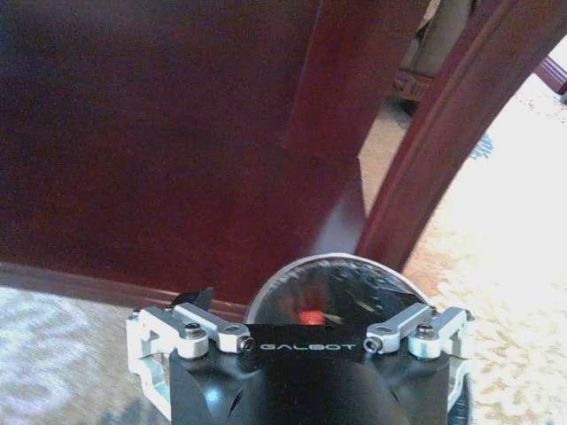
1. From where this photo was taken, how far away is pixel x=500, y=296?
75.1cm, roughly.
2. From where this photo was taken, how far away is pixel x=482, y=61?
31.1cm, roughly.
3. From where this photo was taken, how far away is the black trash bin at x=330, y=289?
42.4cm, roughly.
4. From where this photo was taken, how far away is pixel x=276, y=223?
66.4cm, roughly.
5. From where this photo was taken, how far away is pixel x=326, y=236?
66.8cm, roughly.
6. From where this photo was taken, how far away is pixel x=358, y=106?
73.4cm, roughly.
